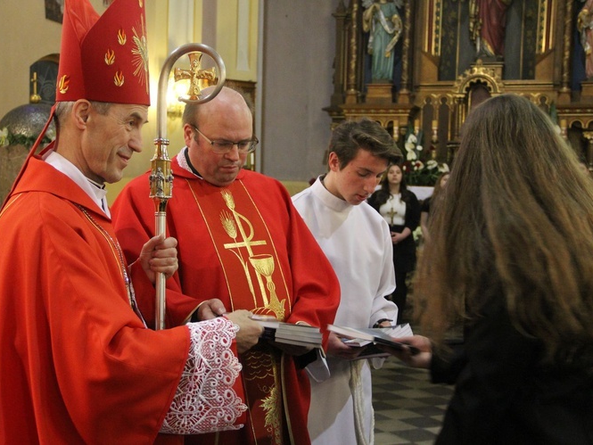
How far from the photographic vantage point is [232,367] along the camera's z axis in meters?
2.13

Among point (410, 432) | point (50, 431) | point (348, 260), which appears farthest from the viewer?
point (410, 432)

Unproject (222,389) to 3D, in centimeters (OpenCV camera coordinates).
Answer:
(-20, 45, 212)

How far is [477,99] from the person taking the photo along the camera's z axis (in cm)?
1178

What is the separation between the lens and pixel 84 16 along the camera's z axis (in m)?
2.27

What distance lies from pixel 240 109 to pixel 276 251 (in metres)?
0.53

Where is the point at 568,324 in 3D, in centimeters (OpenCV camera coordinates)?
(55, 20, 160)

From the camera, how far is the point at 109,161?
2.17 metres

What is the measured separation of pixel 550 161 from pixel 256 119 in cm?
1035

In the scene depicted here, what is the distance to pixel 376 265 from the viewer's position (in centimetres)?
336

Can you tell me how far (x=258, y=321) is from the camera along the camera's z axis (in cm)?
233

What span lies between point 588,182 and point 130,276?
1375 mm

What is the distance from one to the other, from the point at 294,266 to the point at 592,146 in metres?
9.51

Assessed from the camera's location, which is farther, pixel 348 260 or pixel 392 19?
pixel 392 19

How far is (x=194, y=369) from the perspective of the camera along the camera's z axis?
2093 millimetres

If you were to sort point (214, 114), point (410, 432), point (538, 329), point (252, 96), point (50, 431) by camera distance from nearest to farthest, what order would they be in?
point (538, 329) → point (50, 431) → point (214, 114) → point (410, 432) → point (252, 96)

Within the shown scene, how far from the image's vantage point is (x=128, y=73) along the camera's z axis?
226 centimetres

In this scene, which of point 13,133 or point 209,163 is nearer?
point 209,163

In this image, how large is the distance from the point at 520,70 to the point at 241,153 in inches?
395

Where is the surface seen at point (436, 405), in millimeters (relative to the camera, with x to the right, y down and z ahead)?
(1076, 1406, 6089)

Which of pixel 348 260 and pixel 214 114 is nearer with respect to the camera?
pixel 214 114

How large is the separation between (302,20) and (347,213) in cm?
993

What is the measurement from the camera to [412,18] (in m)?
12.1
